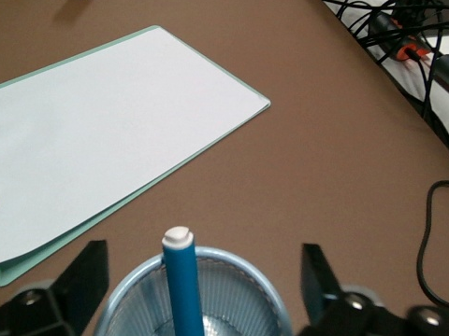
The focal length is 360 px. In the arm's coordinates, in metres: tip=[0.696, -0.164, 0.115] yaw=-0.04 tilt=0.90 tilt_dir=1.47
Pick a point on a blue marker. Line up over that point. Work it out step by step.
Blue marker: pixel (182, 287)
Where the gripper would land: (204, 297)
Error right in the picture ≈ -0.011 m
Error up in the picture ≈ -0.009 m (measured in the arm's xy plane; from this camera angle, the point appears above the landing spot)
Picture right, in the arm's axes = (cos(yaw), sin(yaw)) = (cos(-0.04), sin(-0.04)) = (0.999, -0.040)
Picture up, in the arm's axes = (-sin(yaw), cos(yaw)) = (0.040, 0.999)
Move = error right × picture right + error up × picture up = -0.011 × (0.999, -0.040) + (-0.009) × (0.040, 0.999) = (-0.011, -0.009) m
New position = tip + move = (0.696, -0.164) + (-0.011, -0.009) = (0.685, -0.173) m
Distance to move = √((-0.011)² + (-0.009)²) = 0.014 m
Lined up to begin with (within 0.02 m)? 0.014 < 0.02, so yes
